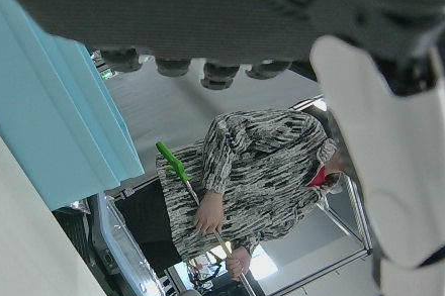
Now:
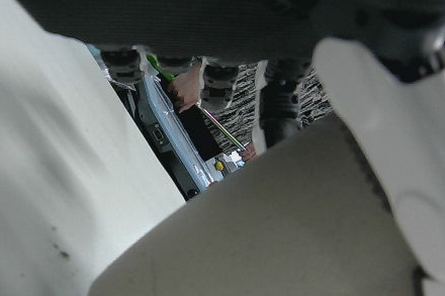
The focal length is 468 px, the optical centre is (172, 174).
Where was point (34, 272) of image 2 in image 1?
out of view
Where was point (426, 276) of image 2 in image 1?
on the gripper
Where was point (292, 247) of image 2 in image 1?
out of view
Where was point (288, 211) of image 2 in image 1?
out of view
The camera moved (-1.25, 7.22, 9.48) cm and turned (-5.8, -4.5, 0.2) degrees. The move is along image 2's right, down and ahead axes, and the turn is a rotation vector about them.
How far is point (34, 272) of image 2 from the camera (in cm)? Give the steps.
In image 1: out of view, so can't triangulate
Estimated depth ≈ 16.8 cm
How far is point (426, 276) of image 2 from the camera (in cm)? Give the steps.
In image 1: it moves with the camera, so can't triangulate
Estimated depth ≈ 8.1 cm
